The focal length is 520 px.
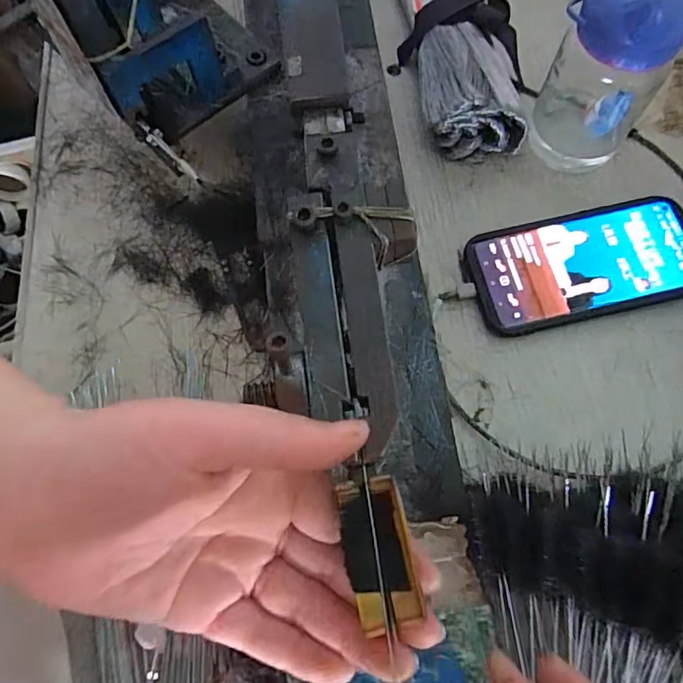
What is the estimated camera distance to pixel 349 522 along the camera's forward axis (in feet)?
0.634

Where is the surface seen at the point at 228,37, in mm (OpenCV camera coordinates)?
(-82, -221, 373)

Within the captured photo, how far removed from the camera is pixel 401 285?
1.091ft

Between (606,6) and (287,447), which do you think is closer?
(287,447)

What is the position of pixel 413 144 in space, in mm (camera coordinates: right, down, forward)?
(59, -163, 419)

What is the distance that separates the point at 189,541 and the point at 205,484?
0.033 meters

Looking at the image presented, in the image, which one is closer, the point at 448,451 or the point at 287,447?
the point at 287,447

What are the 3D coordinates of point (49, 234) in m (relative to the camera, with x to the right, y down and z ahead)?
(-0.223, -0.083, 0.410)

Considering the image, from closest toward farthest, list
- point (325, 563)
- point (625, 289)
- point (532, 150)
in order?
point (325, 563) < point (625, 289) < point (532, 150)

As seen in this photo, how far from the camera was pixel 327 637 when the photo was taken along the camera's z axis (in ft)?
0.638

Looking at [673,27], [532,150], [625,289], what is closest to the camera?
[673,27]

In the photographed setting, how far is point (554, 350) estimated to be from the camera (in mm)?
352

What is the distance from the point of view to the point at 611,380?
1.126 ft

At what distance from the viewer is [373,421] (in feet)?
0.626

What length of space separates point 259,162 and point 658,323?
299 millimetres

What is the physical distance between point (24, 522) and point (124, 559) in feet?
0.115

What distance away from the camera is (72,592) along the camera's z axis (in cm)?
18.6

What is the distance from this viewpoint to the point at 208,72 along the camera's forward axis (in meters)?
0.337

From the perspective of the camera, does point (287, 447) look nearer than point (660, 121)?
Yes

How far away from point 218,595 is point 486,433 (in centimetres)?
19.9

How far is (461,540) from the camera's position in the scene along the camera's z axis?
28.2cm

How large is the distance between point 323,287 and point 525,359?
0.199m
